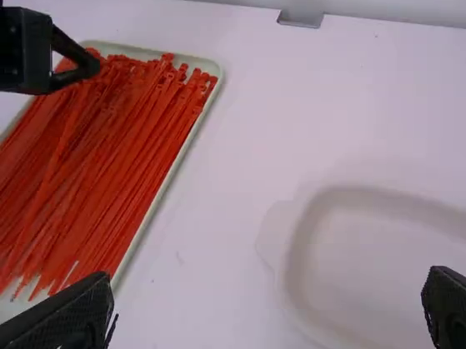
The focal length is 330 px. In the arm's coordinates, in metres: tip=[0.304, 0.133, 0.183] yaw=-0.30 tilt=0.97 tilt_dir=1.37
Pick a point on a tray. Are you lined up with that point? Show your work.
Tray: at (206, 66)
Where the gripper would land if it went straight down: (305, 325)
Offset right in the picture: about -0.118 m
Offset up in the picture: about 0.321 m
Picture right, in the arm's axes = (cos(yaw), sin(yaw)) = (cos(-0.30), sin(-0.30)) = (0.955, -0.296)
Picture up, in the arm's axes = (-sin(yaw), cos(yaw)) = (0.296, 0.955)
Move = offset right * picture right + offset up * picture up = -0.118 * (0.955, -0.296) + 0.321 * (0.296, 0.955) = (-0.018, 0.341) m
Goal = tip + move = (0.304, 0.133) + (-0.018, 0.341) = (0.286, 0.474) m
Distance to move = sqrt((-0.018)^2 + 0.341^2) = 0.341 m
Lined up (within 0.02 m)? 0.341 >= 0.02, so no
